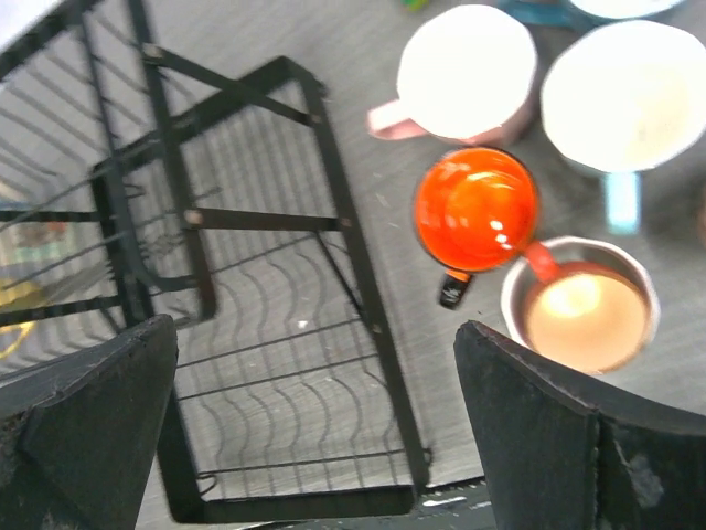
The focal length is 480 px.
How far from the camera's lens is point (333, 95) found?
1.539 feet

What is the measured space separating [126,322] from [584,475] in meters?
0.527

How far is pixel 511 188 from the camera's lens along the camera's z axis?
351mm

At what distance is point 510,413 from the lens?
10.9cm

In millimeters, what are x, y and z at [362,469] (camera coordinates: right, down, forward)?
(9, 197, 457)

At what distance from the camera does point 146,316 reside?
1.750 feet

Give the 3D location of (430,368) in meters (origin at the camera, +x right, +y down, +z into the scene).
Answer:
(0.072, 0.096, 0.447)

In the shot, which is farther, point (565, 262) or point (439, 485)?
point (439, 485)

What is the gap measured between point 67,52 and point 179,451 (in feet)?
1.774

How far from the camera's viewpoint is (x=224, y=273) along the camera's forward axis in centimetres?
50.9

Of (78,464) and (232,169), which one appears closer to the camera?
(78,464)

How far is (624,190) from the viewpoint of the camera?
289 mm

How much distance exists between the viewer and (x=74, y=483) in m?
0.085

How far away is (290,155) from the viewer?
0.486 metres

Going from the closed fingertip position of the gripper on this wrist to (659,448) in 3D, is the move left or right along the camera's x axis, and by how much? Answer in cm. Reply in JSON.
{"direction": "right", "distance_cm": 5.1}

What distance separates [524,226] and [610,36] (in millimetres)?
122

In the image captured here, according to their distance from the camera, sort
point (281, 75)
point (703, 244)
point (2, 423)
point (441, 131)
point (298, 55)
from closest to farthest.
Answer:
point (2, 423)
point (441, 131)
point (703, 244)
point (281, 75)
point (298, 55)

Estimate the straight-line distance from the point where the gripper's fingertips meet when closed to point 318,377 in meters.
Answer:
0.337

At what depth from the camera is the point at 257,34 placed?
0.500m

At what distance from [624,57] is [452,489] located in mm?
372

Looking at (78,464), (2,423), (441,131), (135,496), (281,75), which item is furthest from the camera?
(281,75)

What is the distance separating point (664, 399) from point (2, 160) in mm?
838

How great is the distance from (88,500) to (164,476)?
482 millimetres

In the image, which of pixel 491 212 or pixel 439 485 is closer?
pixel 491 212

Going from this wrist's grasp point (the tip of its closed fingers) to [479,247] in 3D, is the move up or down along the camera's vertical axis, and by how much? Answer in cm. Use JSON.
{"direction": "up", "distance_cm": 3.2}

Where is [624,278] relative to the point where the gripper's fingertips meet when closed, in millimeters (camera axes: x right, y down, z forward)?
(162, -12, 123)

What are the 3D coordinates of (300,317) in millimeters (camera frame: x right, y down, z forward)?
(-53, 52, 475)
